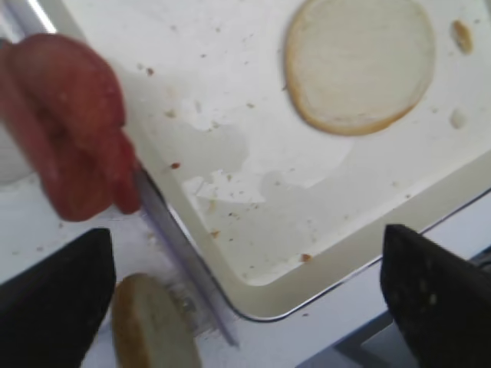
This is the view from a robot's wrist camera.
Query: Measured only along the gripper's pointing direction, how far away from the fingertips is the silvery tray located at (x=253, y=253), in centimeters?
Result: 10.1 centimeters
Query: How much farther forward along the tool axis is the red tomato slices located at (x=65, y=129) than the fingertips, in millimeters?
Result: 59 millimeters
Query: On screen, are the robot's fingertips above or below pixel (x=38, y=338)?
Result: above
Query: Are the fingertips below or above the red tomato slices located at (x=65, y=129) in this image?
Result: below
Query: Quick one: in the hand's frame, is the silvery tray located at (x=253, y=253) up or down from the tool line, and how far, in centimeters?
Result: down 7.0 centimeters
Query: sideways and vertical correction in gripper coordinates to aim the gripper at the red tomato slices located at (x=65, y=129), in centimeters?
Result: left 8.0 centimeters, up 2.4 centimeters
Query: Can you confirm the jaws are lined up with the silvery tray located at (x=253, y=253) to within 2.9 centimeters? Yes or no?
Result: no
